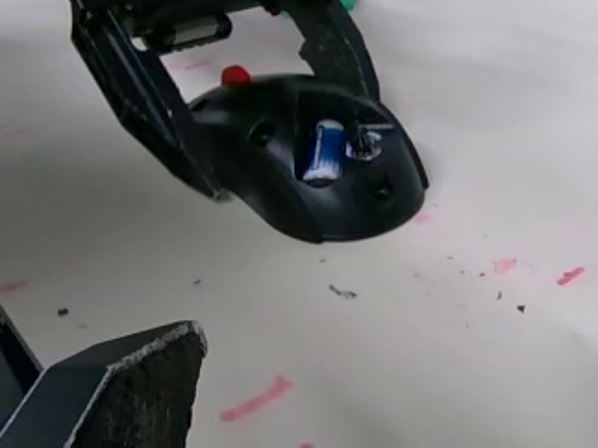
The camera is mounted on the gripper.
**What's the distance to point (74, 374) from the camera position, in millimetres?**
approximately 76mm

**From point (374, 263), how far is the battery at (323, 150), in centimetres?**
approximately 4.2cm

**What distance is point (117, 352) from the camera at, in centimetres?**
approximately 8.4cm

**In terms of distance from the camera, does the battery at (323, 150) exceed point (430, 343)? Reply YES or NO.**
YES

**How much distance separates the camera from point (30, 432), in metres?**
approximately 0.067m

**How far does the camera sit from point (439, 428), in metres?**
approximately 0.171m

